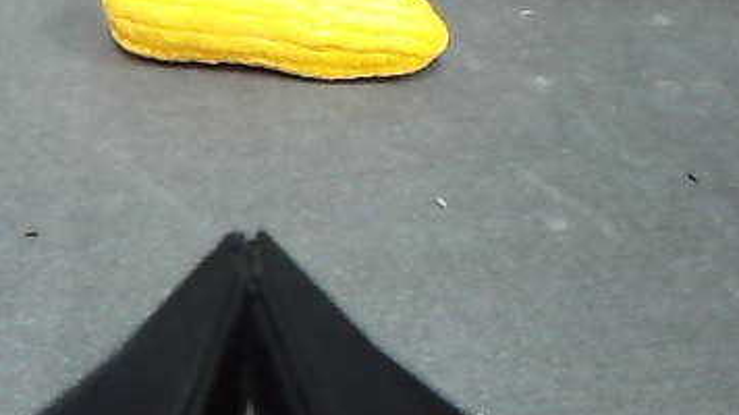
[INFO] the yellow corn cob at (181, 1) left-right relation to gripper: Left.
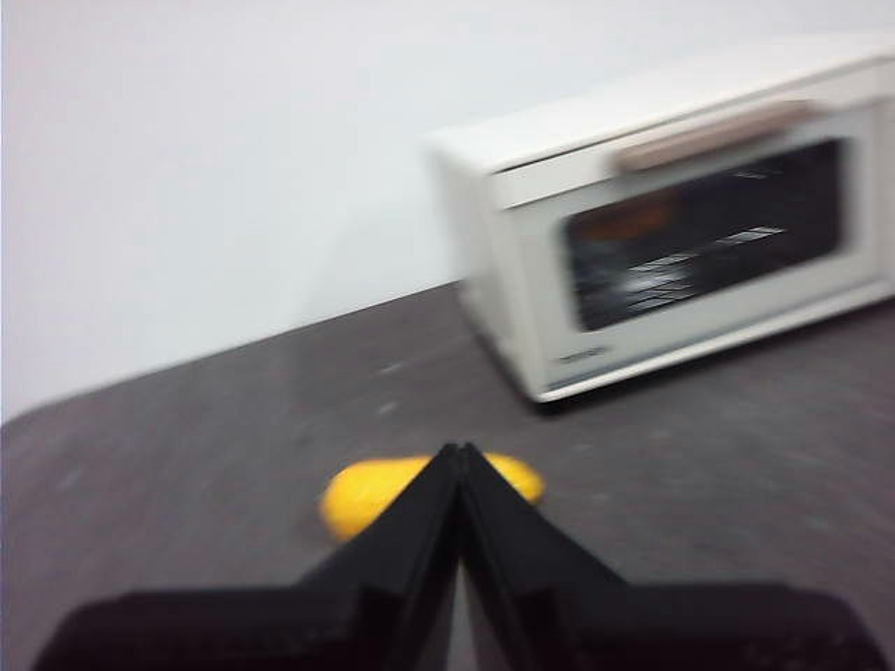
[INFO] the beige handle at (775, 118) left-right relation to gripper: Right.
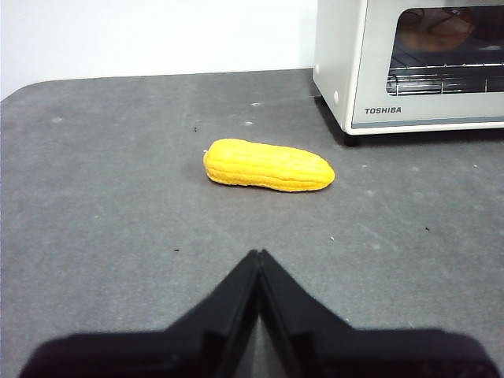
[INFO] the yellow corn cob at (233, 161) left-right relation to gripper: Left.
